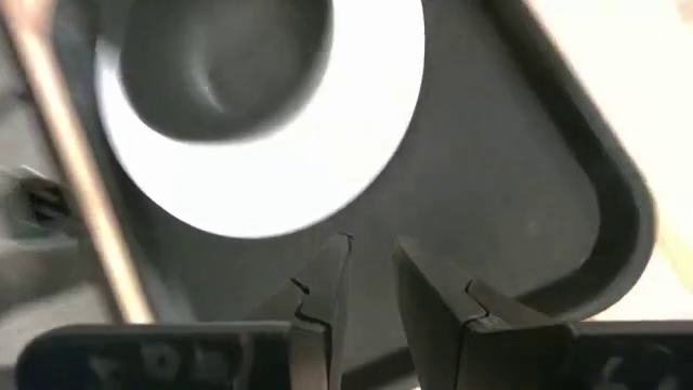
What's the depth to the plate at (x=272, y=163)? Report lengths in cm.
27.3 centimetres.
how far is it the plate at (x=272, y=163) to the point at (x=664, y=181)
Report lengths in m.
0.265 metres.
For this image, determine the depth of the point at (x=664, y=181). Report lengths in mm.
222 millimetres.
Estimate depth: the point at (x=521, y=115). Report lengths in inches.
9.3 inches.
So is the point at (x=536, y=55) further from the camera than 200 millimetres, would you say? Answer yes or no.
Yes.
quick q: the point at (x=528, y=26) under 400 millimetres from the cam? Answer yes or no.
Yes.
